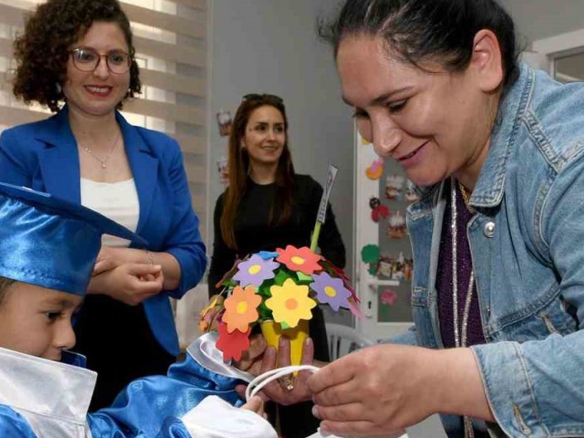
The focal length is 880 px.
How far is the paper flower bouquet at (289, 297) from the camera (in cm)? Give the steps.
Endpoints: (205, 311), (358, 310)
Physical span ≈ 20.5 cm
Span in the image = √((358 - 205)² + (311 - 310)²) = 153 px
Distance from the camera = focal length × physical span / span in the image = 880 × 20.5 / 153 = 117.9 cm
